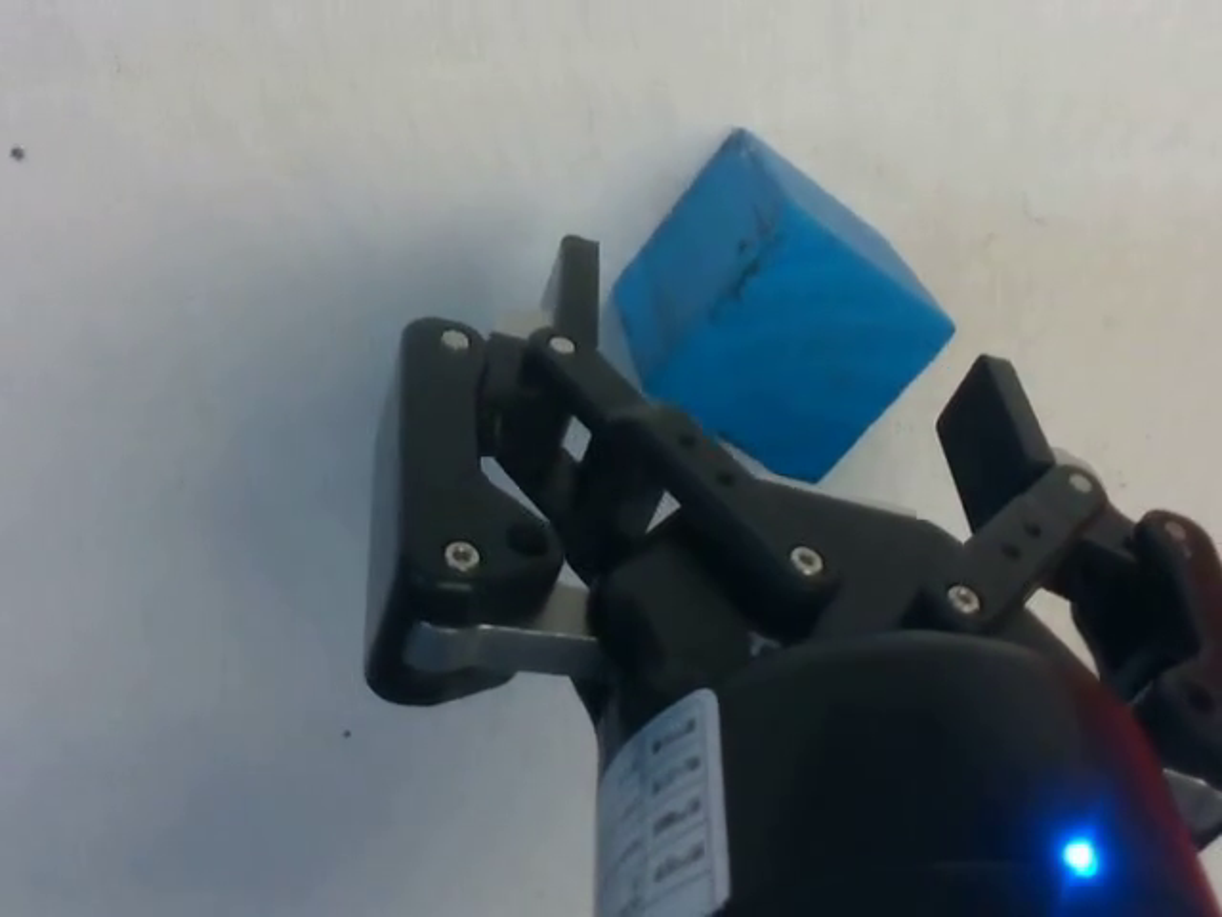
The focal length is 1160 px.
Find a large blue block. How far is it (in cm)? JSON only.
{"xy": [774, 316], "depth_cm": 23.9}
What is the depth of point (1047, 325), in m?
0.307
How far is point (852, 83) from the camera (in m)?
0.269
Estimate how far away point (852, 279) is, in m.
0.237
